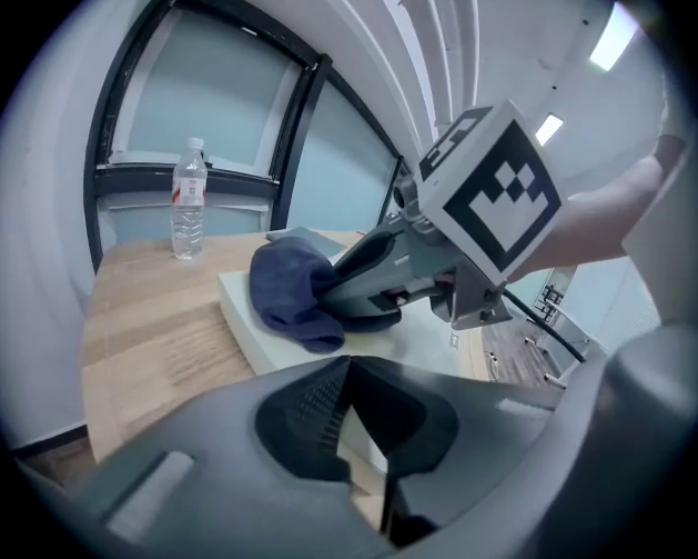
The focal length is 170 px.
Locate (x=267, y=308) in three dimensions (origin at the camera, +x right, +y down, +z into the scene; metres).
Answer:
(-0.062, 0.022, 0.120)

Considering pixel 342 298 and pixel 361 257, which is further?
pixel 361 257

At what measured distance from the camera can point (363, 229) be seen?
82.25 inches

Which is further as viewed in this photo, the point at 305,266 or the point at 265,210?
the point at 265,210

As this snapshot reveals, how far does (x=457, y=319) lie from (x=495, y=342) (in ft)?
9.105

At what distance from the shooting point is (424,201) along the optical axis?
0.062 m

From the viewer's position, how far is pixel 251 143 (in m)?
0.645

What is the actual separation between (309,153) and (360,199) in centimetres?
86.3

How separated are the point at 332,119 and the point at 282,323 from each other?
1.439 m

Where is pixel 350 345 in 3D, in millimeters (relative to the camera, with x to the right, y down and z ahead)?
(1, 53, 132)

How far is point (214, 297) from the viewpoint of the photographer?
20.6 centimetres

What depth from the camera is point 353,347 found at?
131 millimetres

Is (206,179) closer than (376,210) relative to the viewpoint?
Yes

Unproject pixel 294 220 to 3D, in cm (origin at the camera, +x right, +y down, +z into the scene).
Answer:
(-38.7, -41.7, 112.2)

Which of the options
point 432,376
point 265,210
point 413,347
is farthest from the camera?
point 265,210

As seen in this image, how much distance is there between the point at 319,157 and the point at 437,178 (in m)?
1.295

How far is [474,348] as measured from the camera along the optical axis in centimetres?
26.9

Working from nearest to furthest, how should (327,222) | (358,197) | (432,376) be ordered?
(432,376) → (327,222) → (358,197)

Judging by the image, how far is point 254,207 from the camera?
2.713ft

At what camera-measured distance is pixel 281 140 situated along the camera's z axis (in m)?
0.730

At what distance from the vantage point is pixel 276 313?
119mm

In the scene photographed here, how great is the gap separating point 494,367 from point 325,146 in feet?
8.516

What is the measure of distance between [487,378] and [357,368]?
0.263m
